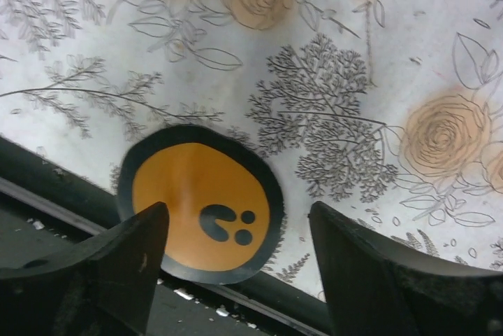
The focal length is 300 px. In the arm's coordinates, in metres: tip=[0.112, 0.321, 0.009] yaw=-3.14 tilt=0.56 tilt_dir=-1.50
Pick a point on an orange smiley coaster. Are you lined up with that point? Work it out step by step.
Orange smiley coaster: at (191, 169)
Spot straight below the gripper: (239, 204)
Gap right in the picture ~ -0.024 m
Gap up in the picture ~ 0.018 m
Picture right, in the arm's axes = (cos(yaw), sin(yaw)) = (cos(-3.14), sin(-3.14)) = (-1.000, -0.002)
Picture up, in the arm's axes = (-sin(yaw), cos(yaw)) = (0.002, -1.000)
Move = gap right * picture right + gap up * picture up = -0.024 * (-1.000, -0.002) + 0.018 * (0.002, -1.000) = (0.024, -0.018) m
Goal = tip + move = (0.112, 0.321) + (0.024, -0.018) = (0.136, 0.303) m
Length of the move = sqrt(0.024**2 + (-0.018)**2) = 0.030 m
Lined up (within 0.02 m)? 0.030 >= 0.02, so no
